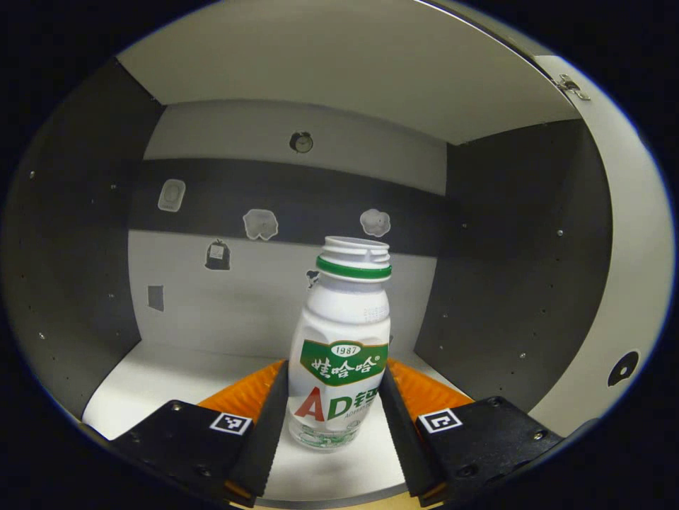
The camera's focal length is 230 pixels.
The white plastic bottle located at x=344, y=319 closer than 40 millimeters to the lens?
=> no
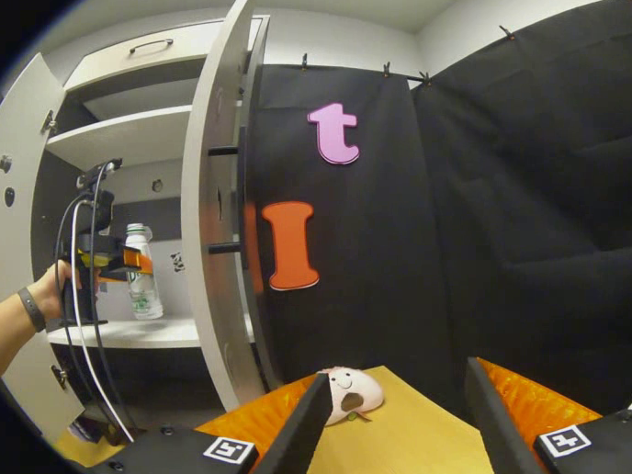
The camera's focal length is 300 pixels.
The pink plush toy located at x=348, y=391 closer than 870 millimeters to the lens?
=> yes
